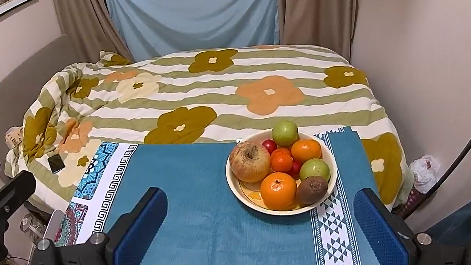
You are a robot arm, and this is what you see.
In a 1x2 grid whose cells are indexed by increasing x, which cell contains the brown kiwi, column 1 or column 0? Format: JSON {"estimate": "column 1"}
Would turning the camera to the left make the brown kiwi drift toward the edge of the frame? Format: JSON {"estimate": "yes"}
